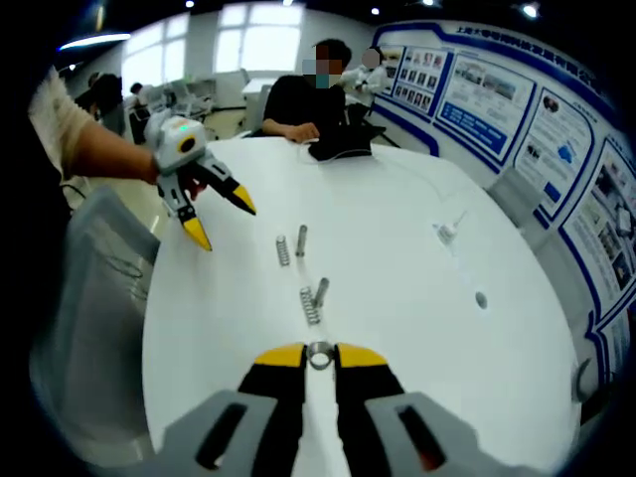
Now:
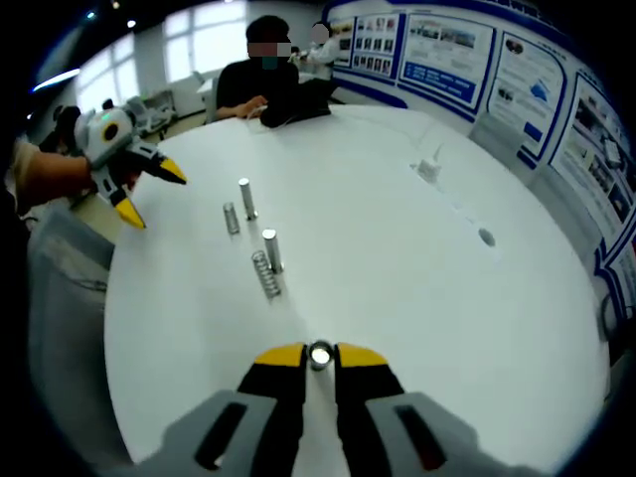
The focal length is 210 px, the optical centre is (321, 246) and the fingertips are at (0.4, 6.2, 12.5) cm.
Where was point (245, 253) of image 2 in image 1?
[293, 285]
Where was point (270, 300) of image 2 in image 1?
[310, 325]
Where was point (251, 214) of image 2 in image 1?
[301, 251]
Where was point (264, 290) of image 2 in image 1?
[305, 317]
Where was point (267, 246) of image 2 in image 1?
[314, 285]
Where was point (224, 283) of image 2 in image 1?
[273, 306]
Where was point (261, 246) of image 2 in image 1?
[308, 282]
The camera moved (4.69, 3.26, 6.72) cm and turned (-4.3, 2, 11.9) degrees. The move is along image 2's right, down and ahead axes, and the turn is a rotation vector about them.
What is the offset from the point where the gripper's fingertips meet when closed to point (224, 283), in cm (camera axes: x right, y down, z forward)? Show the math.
Same point in image 1: (273, 306)
Lens distortion: too large to triangulate
Depth by eye ≈ 20.6 cm
Right of the camera ≈ -10.5 cm
Down from the camera ≈ 4.0 cm
Offset = (right, down, depth) - fingertips = (-10.5, 4.0, 20.6) - (0.4, 6.2, 12.5) = (-10.9, -2.2, 8.1) cm
Would the fingertips close on that exact spot? no
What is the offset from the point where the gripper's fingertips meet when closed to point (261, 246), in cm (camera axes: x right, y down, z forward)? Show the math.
Same point in image 1: (308, 282)
Lens distortion: small
Corrected for the turn = (308, 282) rotated by (4.3, -2, -11.9) degrees = (307, 269)
Disparity in x = 307 - 261 = 46 px
Pixels from centre = 307 - 321 = -14 px
Depth = (focal length * move right - pixels from centre * move ahead) / disparity = (210 * 4.69 - (-14) * 6.72) / 46 = (984.9 - (-94.08)) / 46 = 1078.98 / 46 = 23.5 cm
Right of the camera ≈ -6.9 cm
Down from the camera ≈ 0.0 cm
Offset = (right, down, depth) - fingertips = (-6.9, 0.0, 23.5) - (0.4, 6.2, 12.5) = (-7.3, -6.2, 11.0) cm
Would the fingertips close on that exact spot? no
